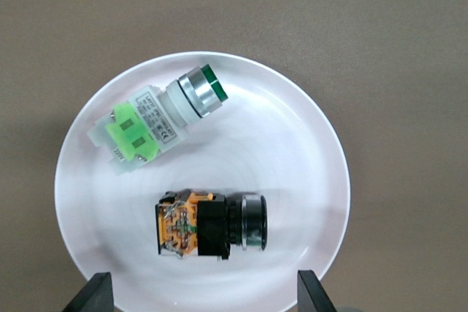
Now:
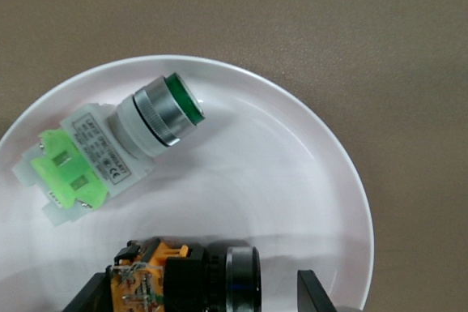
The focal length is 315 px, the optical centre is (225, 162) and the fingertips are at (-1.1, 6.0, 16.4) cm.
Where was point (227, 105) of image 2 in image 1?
[244, 89]
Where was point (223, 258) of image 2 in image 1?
[240, 203]
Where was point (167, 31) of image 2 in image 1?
[199, 32]
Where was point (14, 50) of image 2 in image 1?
[85, 45]
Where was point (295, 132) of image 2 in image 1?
[295, 111]
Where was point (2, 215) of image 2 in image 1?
[75, 169]
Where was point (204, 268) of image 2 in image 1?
[225, 209]
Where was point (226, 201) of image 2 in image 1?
[241, 162]
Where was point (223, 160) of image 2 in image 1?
[240, 131]
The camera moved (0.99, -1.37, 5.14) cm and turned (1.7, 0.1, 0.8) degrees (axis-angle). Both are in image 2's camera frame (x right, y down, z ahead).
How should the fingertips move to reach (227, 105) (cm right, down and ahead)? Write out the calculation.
Same point in image 1: (244, 89)
Lens distortion: small
Without the rotation = (244, 89) rotated by (-1.7, -0.1, -0.8) degrees = (242, 99)
Shift in x = 242 - 227 = 15 px
Pixels from centre = 242 - 225 = 17 px
Depth = (focal length * move right - pixels from centre * move ahead) / shift = (315 * 0.99 - 17 * 5.14) / 15 = (311.85 - 87.38) / 15 = 224.47 / 15 = 15.0 cm
Right of the camera = (x - centre x) * depth / focal length = (227 - 225) * 15.0 / 315 = 0.1 cm
Down from the camera = (y - centre y) * depth / focal length = (105 - 162) * 15.0 / 315 = -2.7 cm
Offset = (right, down, depth) - fingertips = (0.1, -2.7, 15.0) - (-1.1, 6.0, 16.4) = (1.2, -8.7, -1.4) cm
Between the fingers? no
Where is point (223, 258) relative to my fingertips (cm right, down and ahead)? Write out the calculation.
Same point in image 1: (240, 203)
Lens distortion: small
Without the rotation = (240, 203) rotated by (-1.7, -0.1, -0.8) degrees = (240, 212)
Shift in y = 212 - 258 = -46 px
Pixels from centre = 212 - 162 = 50 px
Depth = (focal length * move down - pixels from centre * move ahead) / shift = (315 * (-1.37) - 50 * 5.14) / (-46) = (-431.55 - 257) / (-46) = -688.55 / (-46) = 15.0 cm
Right of the camera = (x - centre x) * depth / focal length = (223 - 225) * 15.0 / 315 = -0.1 cm
Down from the camera = (y - centre y) * depth / focal length = (258 - 162) * 15.0 / 315 = 4.6 cm
Offset = (right, down, depth) - fingertips = (-0.1, 4.6, 15.0) - (-1.1, 6.0, 16.4) = (1.0, -1.4, -1.4) cm
Between the fingers? maybe
